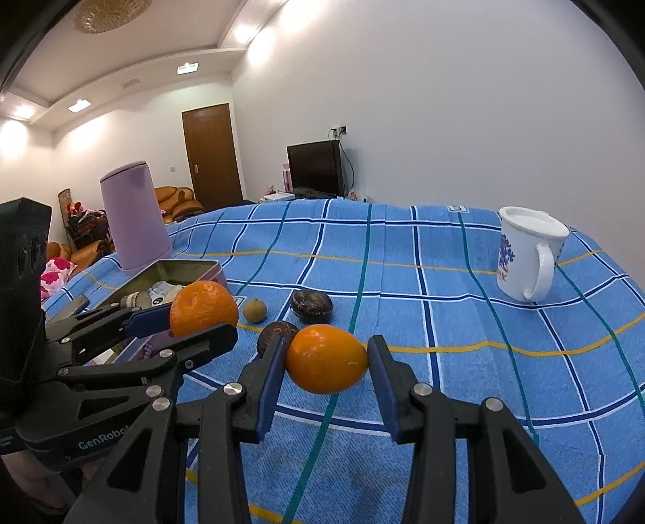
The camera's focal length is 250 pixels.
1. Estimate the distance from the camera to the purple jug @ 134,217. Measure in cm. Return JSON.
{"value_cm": 38.0}
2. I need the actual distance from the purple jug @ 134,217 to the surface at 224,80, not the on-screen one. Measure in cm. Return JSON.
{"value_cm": 465.6}
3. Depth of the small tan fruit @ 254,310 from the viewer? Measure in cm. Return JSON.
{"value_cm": 25.0}
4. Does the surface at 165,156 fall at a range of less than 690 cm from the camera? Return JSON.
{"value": true}
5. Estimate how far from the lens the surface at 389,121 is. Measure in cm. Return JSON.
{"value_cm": 128.6}
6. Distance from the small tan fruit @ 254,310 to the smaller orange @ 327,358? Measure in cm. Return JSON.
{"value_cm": 16.2}
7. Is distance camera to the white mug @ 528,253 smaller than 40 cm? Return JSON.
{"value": true}
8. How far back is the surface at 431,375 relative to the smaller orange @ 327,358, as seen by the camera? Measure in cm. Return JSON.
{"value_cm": 6.4}
